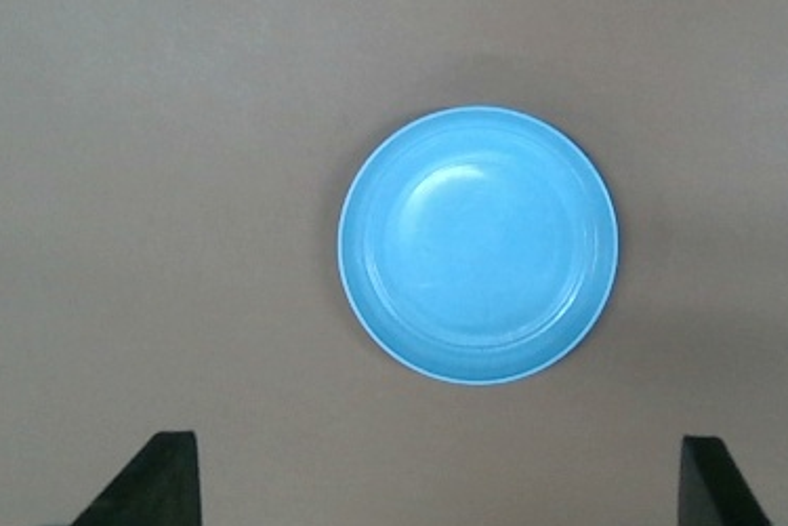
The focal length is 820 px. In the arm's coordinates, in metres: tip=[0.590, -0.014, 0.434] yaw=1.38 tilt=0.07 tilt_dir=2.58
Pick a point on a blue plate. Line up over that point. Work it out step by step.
Blue plate: pixel (475, 228)
Spot straight below the gripper: (462, 244)
Error right in the picture: about 0.011 m
Error up in the picture: about 0.012 m
Picture right, in the arm's axes = (cos(yaw), sin(yaw)) = (cos(1.38), sin(1.38)) = (0.190, 0.982)
Picture up, in the arm's axes = (-sin(yaw), cos(yaw)) = (-0.982, 0.190)
Move = error right * picture right + error up * picture up = 0.011 * (0.190, 0.982) + 0.012 * (-0.982, 0.190) = (-0.010, 0.013) m
Target = tip + move = (0.590, -0.014) + (-0.010, 0.013) = (0.580, -0.001) m
Distance to move = sqrt((-0.010)^2 + 0.013^2) = 0.016 m
Lined up to begin with (within 0.02 m)? 0.016 < 0.02, so yes
